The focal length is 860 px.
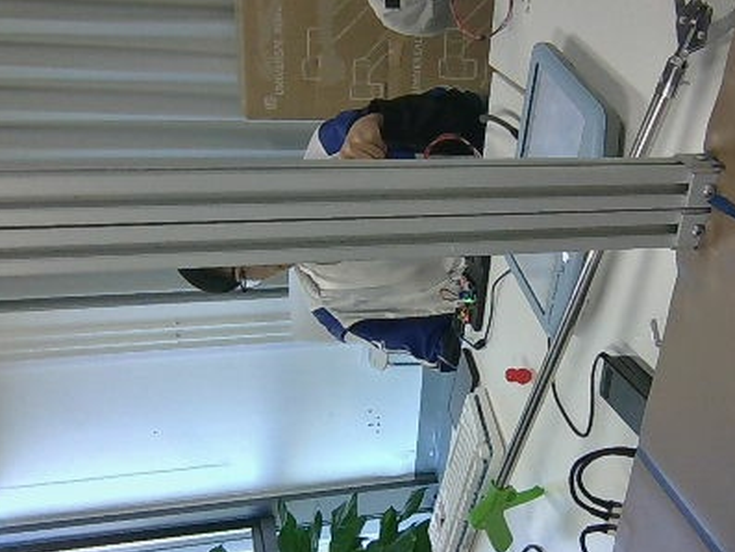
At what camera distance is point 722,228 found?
1.957 ft

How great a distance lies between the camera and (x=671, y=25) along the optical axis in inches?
31.13

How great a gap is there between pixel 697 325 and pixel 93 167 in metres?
0.436

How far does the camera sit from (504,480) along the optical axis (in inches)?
41.33

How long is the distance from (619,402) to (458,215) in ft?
1.286

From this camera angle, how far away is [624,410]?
0.843 meters

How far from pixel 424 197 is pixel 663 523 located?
360mm

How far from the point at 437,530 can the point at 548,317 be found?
2.239 feet

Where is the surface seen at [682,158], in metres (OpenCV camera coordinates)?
(0.222, -0.083, 0.599)

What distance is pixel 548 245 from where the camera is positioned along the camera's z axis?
0.587m

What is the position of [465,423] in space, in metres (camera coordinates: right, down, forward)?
(0.155, 0.234, 1.349)

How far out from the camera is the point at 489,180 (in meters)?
0.561

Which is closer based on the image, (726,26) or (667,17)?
(726,26)

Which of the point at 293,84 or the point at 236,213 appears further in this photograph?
the point at 293,84

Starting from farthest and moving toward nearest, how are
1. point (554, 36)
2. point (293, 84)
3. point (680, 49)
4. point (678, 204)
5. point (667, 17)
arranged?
point (293, 84) > point (554, 36) > point (667, 17) > point (680, 49) > point (678, 204)

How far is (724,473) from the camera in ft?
1.996

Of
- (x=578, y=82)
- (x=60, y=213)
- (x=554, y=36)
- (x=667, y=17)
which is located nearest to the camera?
(x=60, y=213)

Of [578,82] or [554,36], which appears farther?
[554,36]

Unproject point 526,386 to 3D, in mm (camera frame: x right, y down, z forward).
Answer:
(219, 151, 1167)

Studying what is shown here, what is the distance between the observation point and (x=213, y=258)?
54.3 centimetres

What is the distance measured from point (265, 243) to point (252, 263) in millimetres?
16

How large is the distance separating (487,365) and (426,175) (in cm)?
80.9

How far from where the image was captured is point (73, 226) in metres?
0.517
